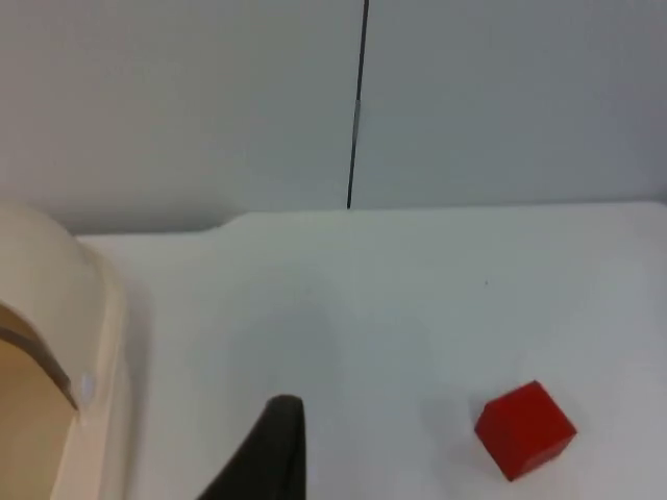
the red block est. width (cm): 6.7
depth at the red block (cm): 47.0
